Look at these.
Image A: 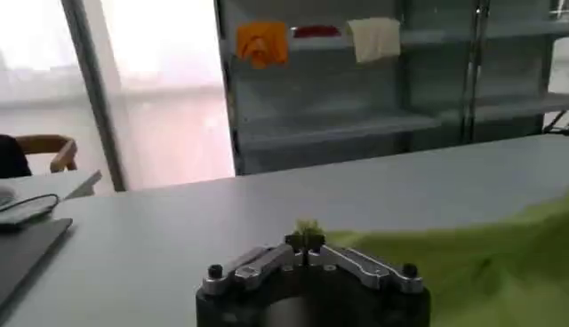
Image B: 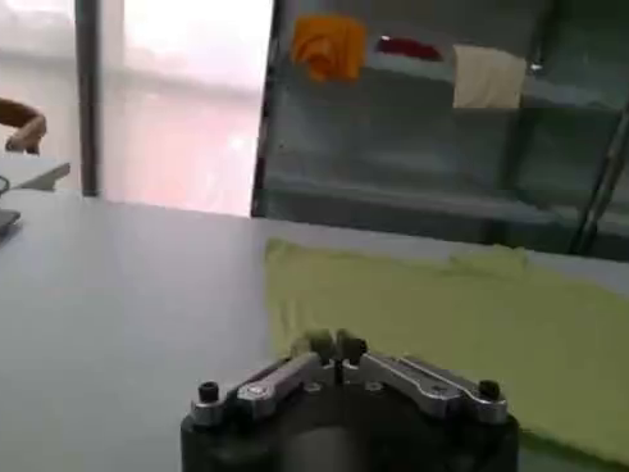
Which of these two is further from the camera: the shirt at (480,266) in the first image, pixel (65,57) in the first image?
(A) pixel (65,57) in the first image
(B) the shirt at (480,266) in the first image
A
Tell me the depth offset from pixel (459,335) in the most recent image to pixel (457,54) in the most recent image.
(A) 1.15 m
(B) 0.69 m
B
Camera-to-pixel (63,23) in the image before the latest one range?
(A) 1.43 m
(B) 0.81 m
A
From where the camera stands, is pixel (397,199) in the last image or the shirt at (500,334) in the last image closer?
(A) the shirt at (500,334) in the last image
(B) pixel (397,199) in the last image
A
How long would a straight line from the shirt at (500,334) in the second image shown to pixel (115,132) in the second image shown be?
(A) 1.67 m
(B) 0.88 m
A
